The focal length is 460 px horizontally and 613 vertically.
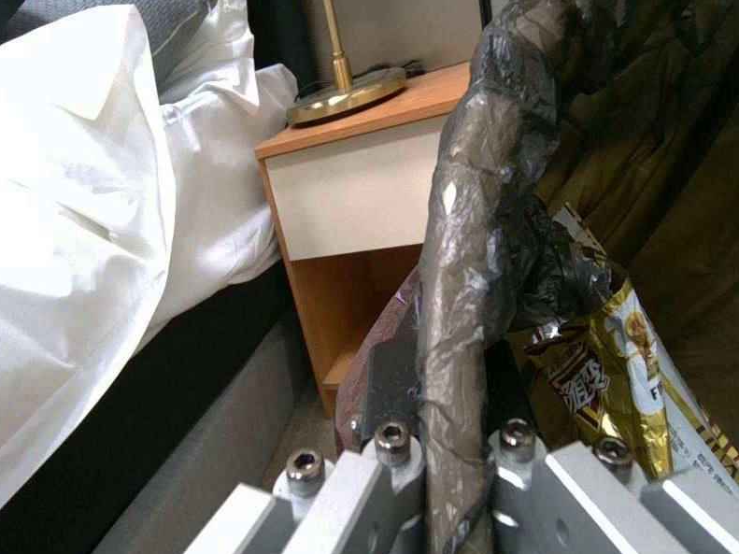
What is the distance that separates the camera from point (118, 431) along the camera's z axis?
2.022ft

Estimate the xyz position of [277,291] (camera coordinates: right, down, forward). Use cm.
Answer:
(-18.5, 2.3, 93.2)

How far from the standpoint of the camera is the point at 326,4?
2.616ft

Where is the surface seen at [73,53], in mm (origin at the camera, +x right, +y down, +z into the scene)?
(-302, -171, 486)

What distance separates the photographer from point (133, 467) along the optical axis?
64.6cm

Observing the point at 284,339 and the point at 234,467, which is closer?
the point at 234,467

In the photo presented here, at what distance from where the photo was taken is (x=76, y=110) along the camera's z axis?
477mm

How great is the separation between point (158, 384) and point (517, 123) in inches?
26.07

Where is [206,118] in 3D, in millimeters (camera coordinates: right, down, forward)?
(-250, -182, 720)

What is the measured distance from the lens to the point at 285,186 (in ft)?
2.58

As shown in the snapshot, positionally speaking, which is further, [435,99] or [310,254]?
[310,254]

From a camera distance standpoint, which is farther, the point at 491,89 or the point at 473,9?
the point at 473,9

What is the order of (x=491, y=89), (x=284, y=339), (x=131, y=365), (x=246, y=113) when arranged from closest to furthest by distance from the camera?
(x=491, y=89) → (x=131, y=365) → (x=246, y=113) → (x=284, y=339)

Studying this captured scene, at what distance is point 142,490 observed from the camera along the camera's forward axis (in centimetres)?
66.5

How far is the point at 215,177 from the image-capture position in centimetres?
73.2

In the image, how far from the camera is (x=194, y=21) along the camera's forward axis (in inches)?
28.30

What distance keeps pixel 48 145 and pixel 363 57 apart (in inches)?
25.02

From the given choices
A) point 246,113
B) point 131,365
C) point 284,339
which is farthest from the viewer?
point 284,339

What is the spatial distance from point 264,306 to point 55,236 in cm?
46.1

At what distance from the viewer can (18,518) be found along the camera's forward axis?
50.5 cm

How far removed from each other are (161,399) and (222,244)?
0.20 m

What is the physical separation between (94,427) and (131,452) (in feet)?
0.24

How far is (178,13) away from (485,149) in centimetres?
69.9
